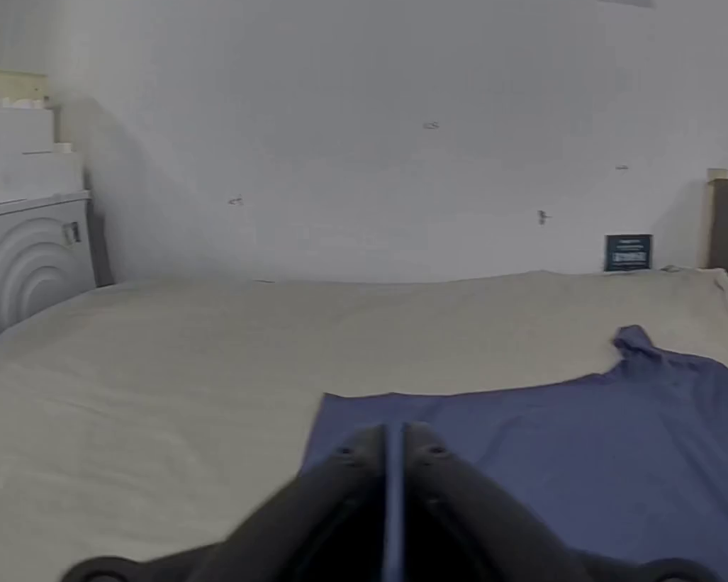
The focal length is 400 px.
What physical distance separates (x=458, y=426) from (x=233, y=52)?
1.27 m

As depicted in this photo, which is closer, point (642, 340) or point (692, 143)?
point (642, 340)

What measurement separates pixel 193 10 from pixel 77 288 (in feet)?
3.48

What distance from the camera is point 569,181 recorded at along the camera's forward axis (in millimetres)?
1080

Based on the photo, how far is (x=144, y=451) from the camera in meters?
0.45

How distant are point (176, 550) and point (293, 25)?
1324mm

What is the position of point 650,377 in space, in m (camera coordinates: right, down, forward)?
(0.428, 0.142, 0.499)

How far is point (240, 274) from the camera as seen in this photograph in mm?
1343

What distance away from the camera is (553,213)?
1.12 metres

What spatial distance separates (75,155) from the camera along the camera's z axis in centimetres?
120.7

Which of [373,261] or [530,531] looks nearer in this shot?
[530,531]

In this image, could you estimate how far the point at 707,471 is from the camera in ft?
1.03

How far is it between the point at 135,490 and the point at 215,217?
1.06 meters

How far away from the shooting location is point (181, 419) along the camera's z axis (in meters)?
0.52

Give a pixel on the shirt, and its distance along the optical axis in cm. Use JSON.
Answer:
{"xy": [631, 456], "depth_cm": 37.6}

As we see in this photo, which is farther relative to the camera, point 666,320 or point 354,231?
point 354,231

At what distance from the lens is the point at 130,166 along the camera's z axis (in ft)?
4.28

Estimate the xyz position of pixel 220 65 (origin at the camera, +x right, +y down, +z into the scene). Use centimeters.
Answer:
(-49.3, -73.7, 114.4)
